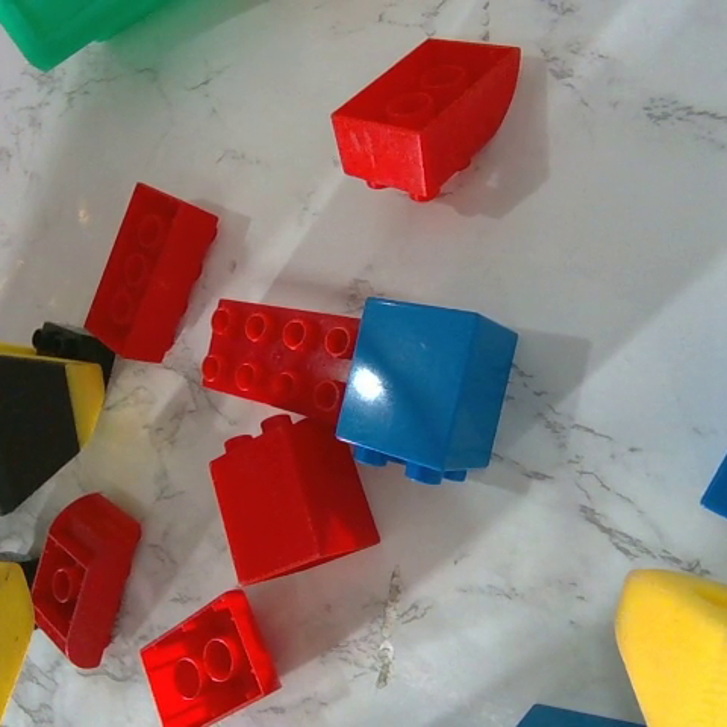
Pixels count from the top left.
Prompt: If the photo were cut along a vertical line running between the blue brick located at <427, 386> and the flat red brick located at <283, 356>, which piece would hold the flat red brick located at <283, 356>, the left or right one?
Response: left

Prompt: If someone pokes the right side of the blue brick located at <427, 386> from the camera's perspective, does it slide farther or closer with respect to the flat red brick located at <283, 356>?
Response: closer

